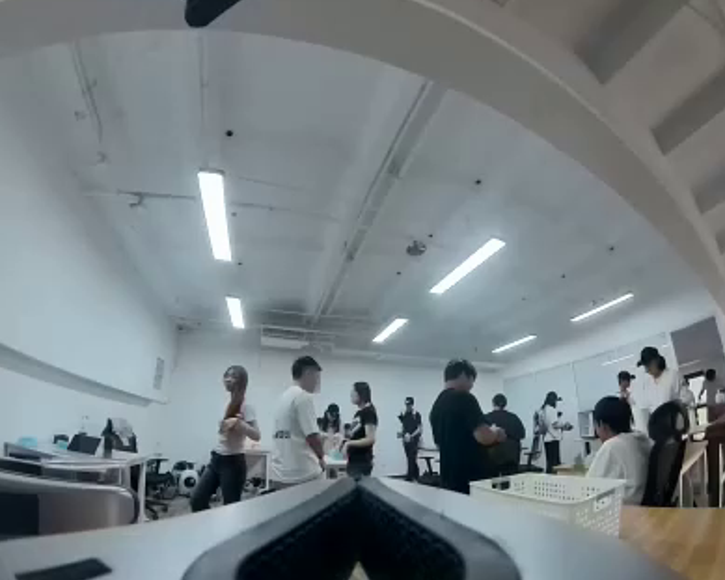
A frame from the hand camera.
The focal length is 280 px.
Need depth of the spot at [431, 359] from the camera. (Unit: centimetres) ~635.3 centimetres
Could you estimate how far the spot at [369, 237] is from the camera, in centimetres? ~387.4 centimetres
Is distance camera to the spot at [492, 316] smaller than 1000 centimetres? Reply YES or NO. YES
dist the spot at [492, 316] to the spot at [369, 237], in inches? ~149.8 inches
